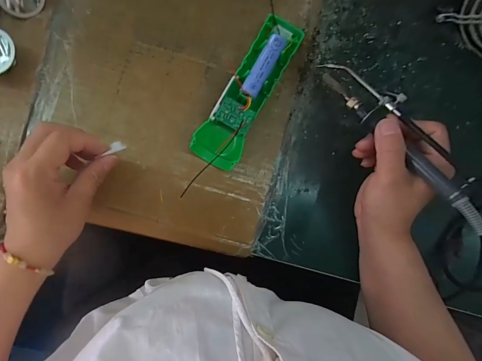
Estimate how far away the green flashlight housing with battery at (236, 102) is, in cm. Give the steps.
Edges: (283, 19), (208, 162)
Actual size ≈ 16.5 cm
Apparent size = √((283 - 208)² + (162 - 19)²) = 161 px
Focal length ≈ 300 px
Distance from the camera = focal length · actual size / apparent size = 300 · 16.5 / 161 = 30.7 cm
